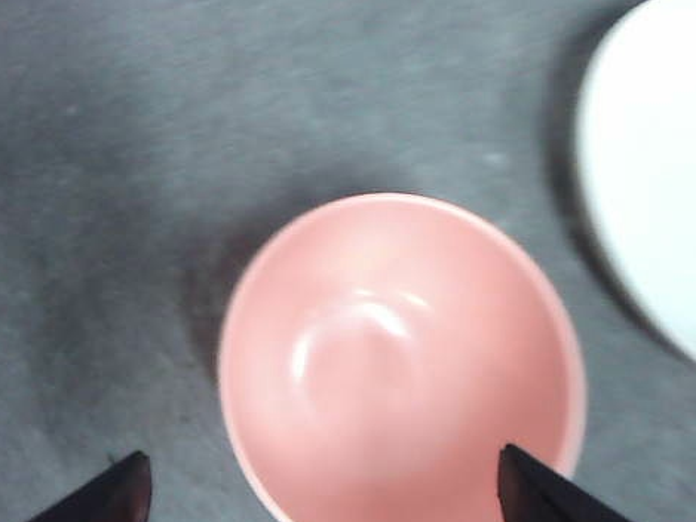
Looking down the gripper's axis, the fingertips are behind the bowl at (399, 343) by 14.2 centimetres.
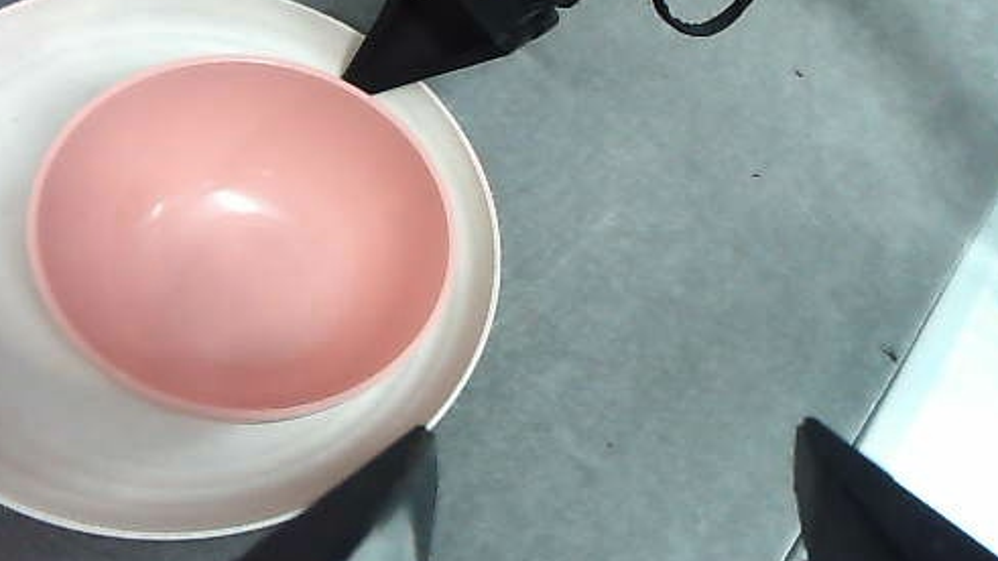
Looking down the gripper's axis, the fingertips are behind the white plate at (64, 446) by 11.9 centimetres.
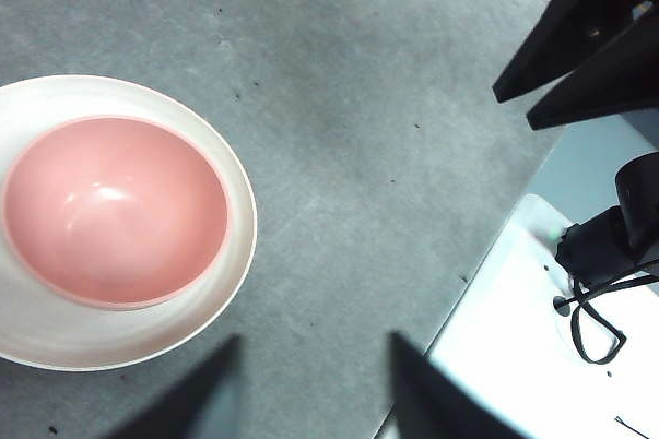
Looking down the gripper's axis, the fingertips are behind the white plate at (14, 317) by 10.3 centimetres.
